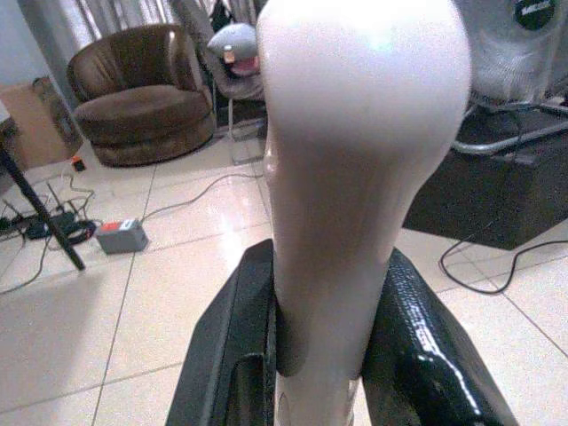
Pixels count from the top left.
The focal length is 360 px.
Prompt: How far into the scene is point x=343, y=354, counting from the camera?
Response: Somewhere near 69 mm.

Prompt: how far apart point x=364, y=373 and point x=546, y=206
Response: About 1164 mm, straight-line.

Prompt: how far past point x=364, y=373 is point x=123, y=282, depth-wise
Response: 1134 mm more distance.

